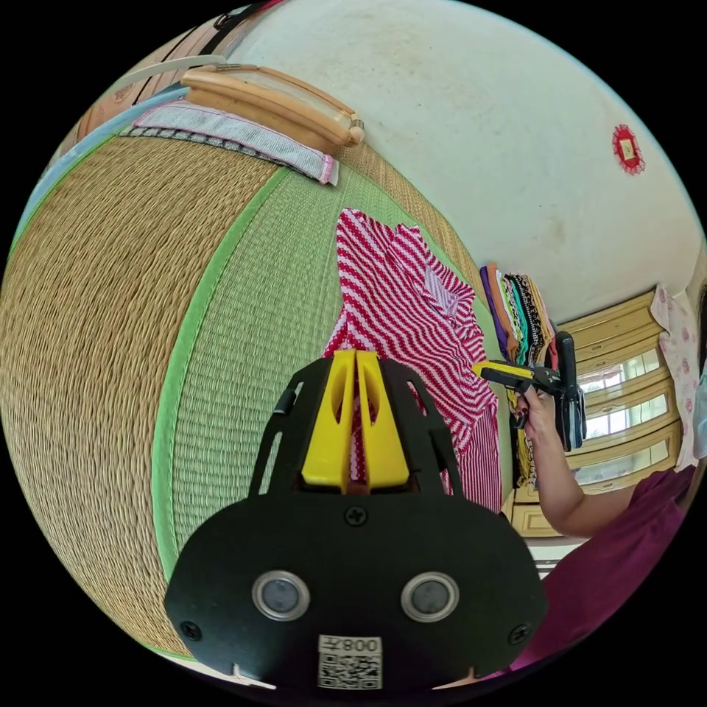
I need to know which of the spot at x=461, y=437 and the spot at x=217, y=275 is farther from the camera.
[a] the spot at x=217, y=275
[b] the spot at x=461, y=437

b

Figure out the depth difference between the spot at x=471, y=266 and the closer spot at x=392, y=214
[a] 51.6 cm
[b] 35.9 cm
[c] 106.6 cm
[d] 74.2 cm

a

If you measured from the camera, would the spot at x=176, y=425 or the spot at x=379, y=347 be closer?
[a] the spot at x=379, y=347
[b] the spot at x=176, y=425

b

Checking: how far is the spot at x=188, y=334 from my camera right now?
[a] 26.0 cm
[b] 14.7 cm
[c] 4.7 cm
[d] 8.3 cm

b

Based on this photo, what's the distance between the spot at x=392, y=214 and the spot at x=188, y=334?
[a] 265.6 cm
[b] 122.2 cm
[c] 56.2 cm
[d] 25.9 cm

c

